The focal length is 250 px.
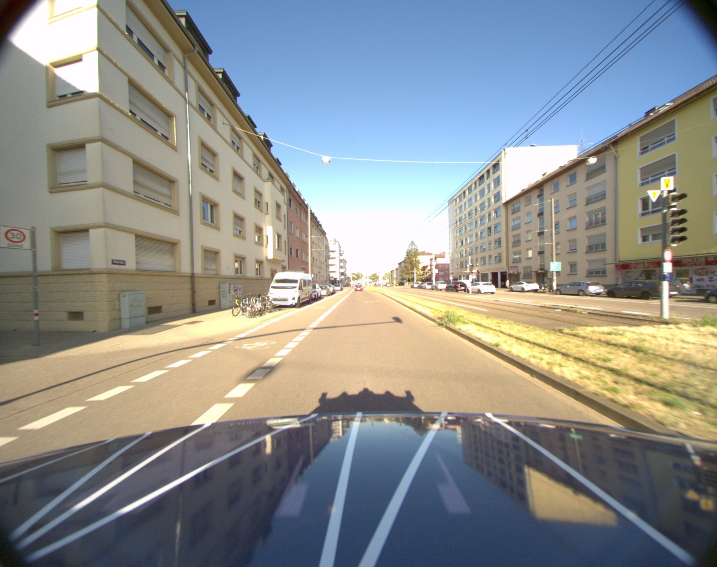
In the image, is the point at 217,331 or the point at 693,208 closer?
the point at 217,331

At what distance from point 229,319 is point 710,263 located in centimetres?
3302

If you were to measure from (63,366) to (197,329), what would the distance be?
3.85 meters

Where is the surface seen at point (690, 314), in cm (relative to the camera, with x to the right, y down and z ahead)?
(1591, 136, 1212)

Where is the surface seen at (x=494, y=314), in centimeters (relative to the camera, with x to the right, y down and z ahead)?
(653, 135, 1224)

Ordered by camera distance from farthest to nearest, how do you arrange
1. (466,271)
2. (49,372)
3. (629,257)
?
1. (466,271)
2. (629,257)
3. (49,372)

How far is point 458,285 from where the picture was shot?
3588 centimetres

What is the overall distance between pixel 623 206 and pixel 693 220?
598 cm

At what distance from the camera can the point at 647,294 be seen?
743 inches

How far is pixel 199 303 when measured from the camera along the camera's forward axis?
14.0 metres

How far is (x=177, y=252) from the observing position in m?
12.3

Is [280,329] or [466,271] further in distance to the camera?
[466,271]

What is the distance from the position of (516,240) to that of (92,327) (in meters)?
49.8

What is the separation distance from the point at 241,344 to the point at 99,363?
121 inches

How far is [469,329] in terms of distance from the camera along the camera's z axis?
8.45m

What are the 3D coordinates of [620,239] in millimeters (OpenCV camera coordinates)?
(26051, -4699, 25185)

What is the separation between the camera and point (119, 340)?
819 cm

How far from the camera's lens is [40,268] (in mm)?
9404

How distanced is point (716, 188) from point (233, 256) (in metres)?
35.3

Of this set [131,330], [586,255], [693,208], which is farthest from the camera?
[586,255]

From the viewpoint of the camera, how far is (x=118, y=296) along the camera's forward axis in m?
9.32

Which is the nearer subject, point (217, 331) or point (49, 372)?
point (49, 372)

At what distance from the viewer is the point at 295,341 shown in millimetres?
7430
